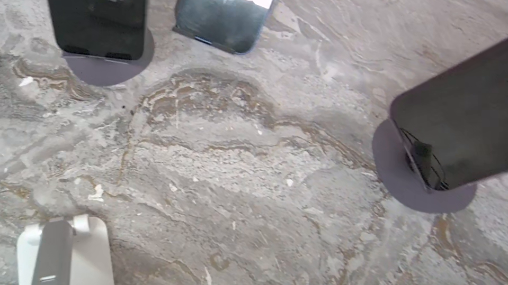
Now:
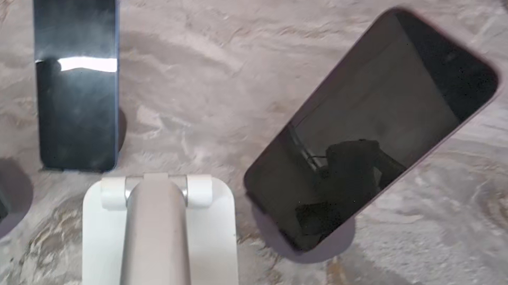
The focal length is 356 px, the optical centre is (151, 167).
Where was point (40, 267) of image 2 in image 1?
[150, 123]
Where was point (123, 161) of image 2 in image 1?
[252, 51]
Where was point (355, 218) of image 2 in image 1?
[480, 184]
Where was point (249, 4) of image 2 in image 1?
out of view
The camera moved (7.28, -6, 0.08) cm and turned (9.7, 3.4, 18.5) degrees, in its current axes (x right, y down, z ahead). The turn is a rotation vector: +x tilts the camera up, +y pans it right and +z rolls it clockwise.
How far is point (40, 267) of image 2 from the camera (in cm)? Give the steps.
In image 1: (150, 123)
Lens distortion: small, but non-square pixels can throw off triangulation
Depth ≈ 30.3 cm
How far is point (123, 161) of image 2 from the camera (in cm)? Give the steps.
In image 1: (252, 51)
Lens distortion: small, but non-square pixels can throw off triangulation
Depth ≈ 34.9 cm
